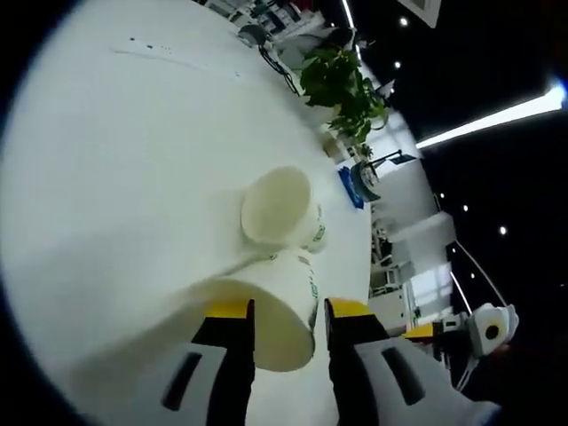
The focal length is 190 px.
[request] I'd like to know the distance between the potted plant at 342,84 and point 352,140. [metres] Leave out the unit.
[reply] 0.222
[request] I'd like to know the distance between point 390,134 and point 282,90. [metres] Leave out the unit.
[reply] 5.107
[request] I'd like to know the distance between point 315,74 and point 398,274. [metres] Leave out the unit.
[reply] 3.193
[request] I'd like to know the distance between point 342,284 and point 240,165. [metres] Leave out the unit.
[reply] 0.273
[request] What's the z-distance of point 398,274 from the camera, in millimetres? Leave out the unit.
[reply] 2682
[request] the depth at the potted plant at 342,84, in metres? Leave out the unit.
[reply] 0.443
